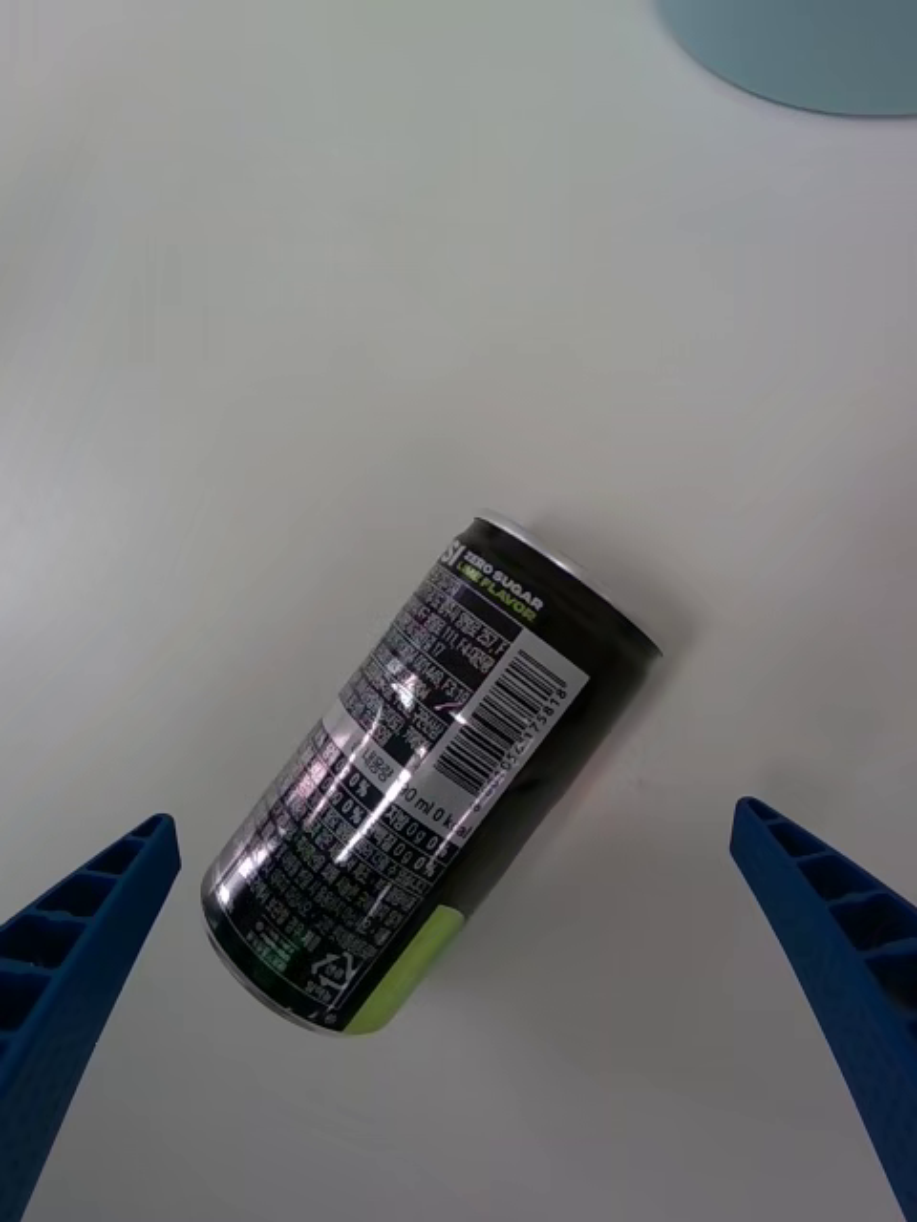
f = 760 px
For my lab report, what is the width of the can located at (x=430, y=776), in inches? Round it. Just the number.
2
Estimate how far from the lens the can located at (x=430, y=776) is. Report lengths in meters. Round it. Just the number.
0.14
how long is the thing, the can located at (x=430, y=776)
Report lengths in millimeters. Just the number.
102
